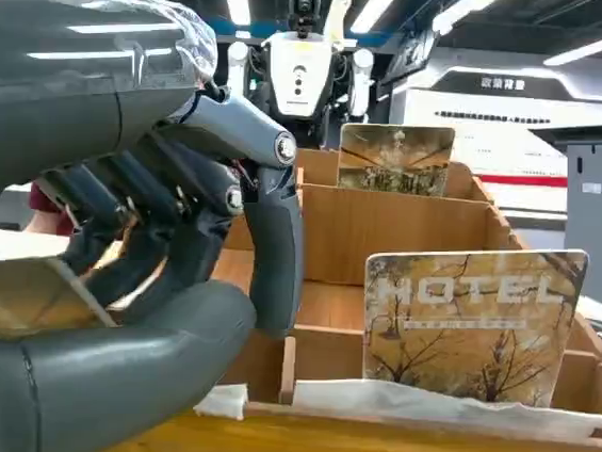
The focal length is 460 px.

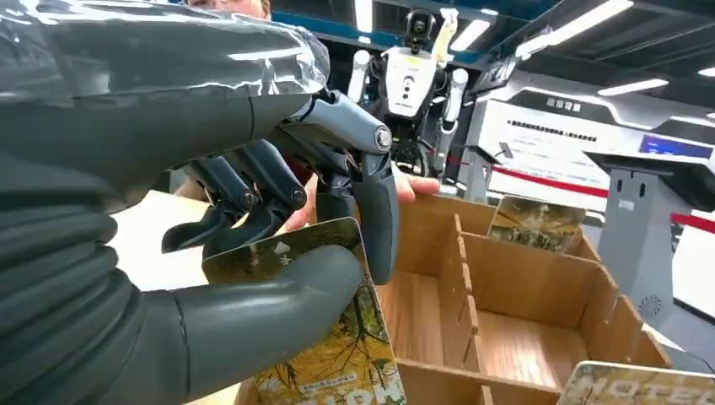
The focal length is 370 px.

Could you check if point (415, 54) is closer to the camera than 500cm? Yes
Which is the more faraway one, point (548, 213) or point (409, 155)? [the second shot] Point (409, 155)
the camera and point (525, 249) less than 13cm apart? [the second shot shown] No
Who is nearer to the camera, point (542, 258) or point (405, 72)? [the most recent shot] Point (542, 258)
